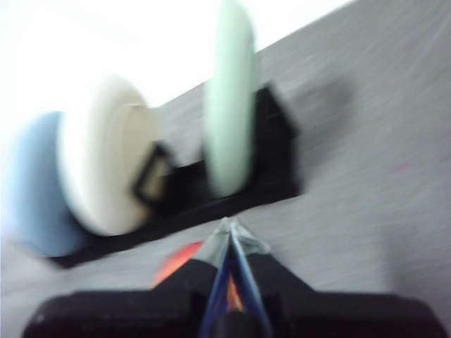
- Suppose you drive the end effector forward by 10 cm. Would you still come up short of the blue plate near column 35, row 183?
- yes
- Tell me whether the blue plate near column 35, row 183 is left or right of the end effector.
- left
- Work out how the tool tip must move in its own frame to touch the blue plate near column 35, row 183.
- left by 22.5 cm, down by 7.8 cm, forward by 22.2 cm
